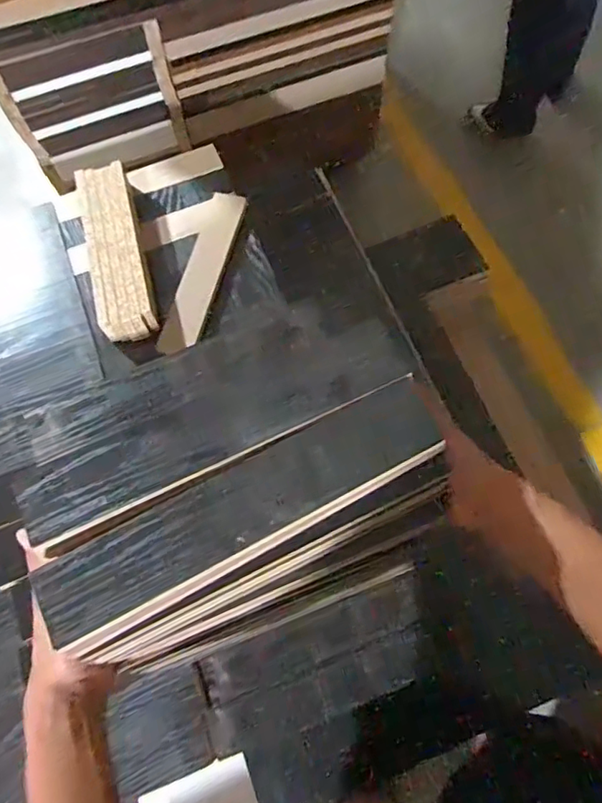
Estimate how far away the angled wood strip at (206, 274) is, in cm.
88.4
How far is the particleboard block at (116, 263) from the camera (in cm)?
85.7
